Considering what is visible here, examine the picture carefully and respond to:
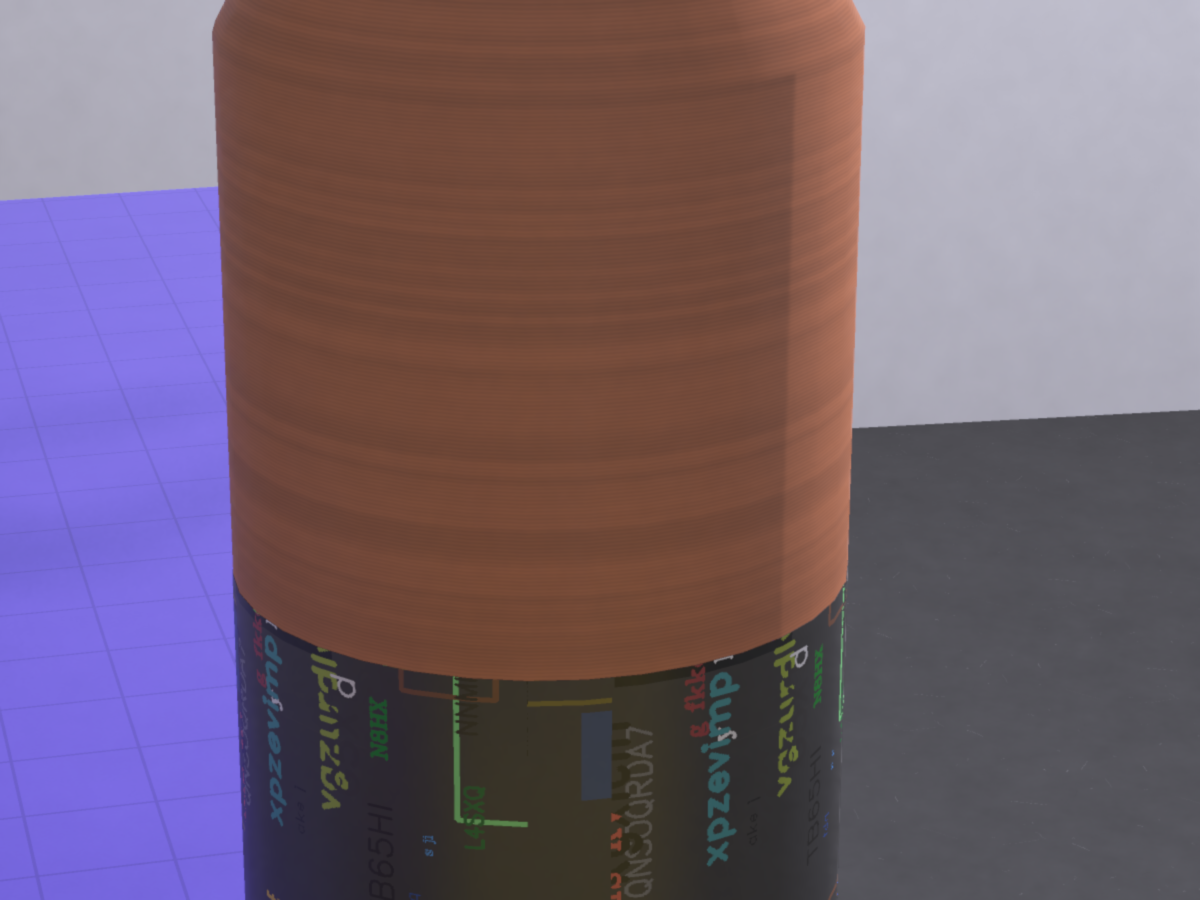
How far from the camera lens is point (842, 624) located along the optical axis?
43.4cm

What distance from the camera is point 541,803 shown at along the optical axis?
1.334ft

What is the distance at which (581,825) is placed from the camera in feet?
1.34

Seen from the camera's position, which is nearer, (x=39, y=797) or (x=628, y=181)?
(x=628, y=181)

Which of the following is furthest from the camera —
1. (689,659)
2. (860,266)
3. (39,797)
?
(860,266)

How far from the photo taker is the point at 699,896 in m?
0.42

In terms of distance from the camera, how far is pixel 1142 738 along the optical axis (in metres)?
2.64

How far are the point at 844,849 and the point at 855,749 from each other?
188mm

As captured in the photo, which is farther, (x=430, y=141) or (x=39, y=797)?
(x=39, y=797)

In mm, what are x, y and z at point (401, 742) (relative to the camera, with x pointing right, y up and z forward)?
(-26, -39, 408)

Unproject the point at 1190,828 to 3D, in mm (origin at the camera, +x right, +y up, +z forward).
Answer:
(476, -305, 2483)

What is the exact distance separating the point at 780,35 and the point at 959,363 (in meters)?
3.04

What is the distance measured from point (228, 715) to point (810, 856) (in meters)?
0.35

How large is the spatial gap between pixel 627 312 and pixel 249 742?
93mm

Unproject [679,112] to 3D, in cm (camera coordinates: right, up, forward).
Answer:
(1.0, 4.2, 37.9)

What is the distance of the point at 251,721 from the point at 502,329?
0.262 ft

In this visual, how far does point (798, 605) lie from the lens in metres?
0.42

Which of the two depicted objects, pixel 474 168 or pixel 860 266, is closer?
pixel 474 168

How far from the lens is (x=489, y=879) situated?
1.348 feet

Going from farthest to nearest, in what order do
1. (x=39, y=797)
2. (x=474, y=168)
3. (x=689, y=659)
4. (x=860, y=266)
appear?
(x=860, y=266)
(x=39, y=797)
(x=689, y=659)
(x=474, y=168)

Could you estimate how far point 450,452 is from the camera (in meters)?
0.39

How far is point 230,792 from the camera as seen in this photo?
0.72m

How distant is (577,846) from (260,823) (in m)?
0.05
